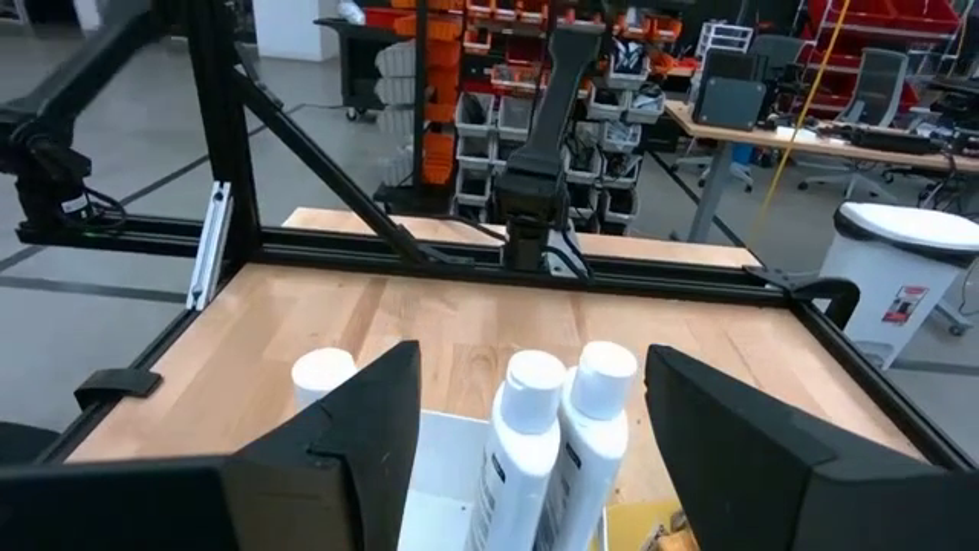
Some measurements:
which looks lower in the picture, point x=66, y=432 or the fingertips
Point x=66, y=432.

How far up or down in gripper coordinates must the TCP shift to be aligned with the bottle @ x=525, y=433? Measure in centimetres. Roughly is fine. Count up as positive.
-9

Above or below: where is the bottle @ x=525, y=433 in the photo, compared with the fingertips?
Below.

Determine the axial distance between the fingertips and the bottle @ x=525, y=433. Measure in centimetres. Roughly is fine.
9

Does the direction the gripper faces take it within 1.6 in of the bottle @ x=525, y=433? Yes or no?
No.

